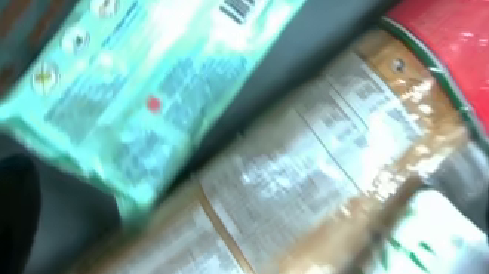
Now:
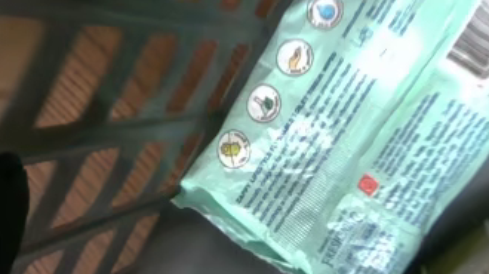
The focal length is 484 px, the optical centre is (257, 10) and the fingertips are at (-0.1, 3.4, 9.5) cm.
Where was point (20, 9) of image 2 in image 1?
out of view
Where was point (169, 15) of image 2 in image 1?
out of view
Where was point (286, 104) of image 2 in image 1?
[94, 41]
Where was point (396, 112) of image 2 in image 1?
[178, 48]
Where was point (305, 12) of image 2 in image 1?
out of view
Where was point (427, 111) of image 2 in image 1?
[201, 49]
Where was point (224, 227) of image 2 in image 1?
[31, 147]
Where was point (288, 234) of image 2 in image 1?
[87, 147]
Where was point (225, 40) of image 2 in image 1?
out of view
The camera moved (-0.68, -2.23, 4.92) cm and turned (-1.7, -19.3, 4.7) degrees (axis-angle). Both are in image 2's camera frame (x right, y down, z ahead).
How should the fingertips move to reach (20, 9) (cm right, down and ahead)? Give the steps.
In image 1: out of view, so can't triangulate
Depth by eye ≈ 8.4 cm
Right of the camera = (x − centre x) × depth / focal length = (20 − 257) × 8.4 / 484 = -4.1 cm
Down from the camera = (y − centre y) × depth / focal length = (9 − 10) × 8.4 / 484 = 0.0 cm
Offset = (right, down, depth) − fingertips = (-4.1, 0.0, 8.4) − (-0.1, 3.4, 9.5) = (-4.0, -3.4, -1.1) cm
Between the fingers? no
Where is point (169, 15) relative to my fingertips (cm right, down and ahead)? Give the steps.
In image 1: out of view, so can't triangulate
Depth by eye ≈ 12.3 cm
Right of the camera = (x − centre x) × depth / focal length = (169 − 257) × 12.3 / 484 = -2.2 cm
Down from the camera = (y − centre y) × depth / focal length = (15 − 10) × 12.3 / 484 = 0.1 cm
Offset = (right, down, depth) − fingertips = (-2.2, 0.1, 12.3) − (-0.1, 3.4, 9.5) = (-2.1, -3.3, 2.8) cm
Between the fingers? no
